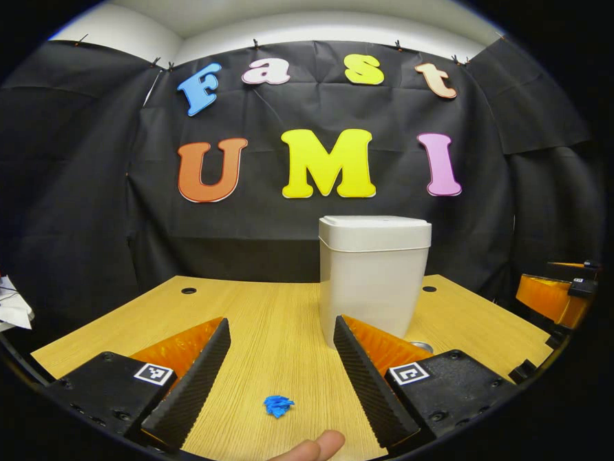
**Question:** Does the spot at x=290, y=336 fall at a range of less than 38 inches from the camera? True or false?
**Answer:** True.

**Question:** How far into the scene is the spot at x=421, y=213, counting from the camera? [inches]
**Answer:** It's 31.2 inches away.

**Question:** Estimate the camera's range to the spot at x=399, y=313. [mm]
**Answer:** Maybe 368 millimeters.

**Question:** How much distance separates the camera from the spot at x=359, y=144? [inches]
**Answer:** It's roughly 31.4 inches from the lens.

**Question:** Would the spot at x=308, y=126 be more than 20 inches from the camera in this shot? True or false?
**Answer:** True.

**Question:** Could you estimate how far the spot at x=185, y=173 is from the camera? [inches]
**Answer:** Depth: 32.8 inches.

